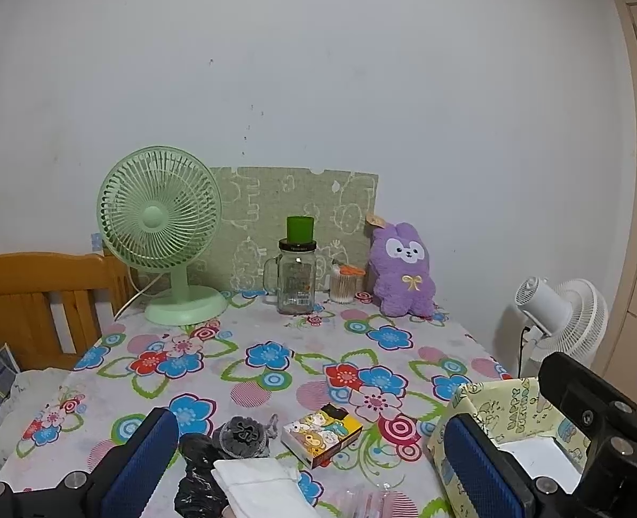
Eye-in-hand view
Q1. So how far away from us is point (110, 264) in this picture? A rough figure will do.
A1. 65 centimeters, roughly.

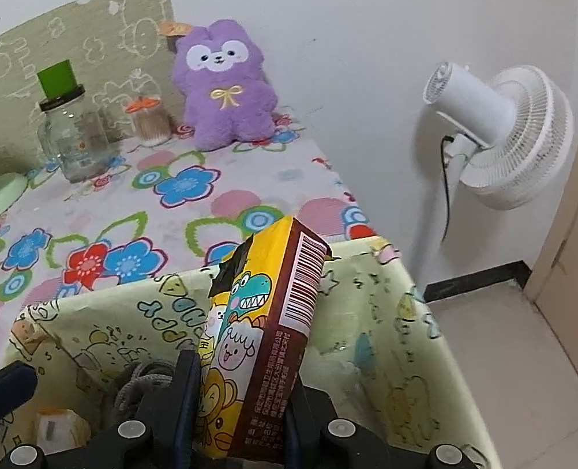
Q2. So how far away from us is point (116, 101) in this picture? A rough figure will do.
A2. 55 centimeters, roughly.

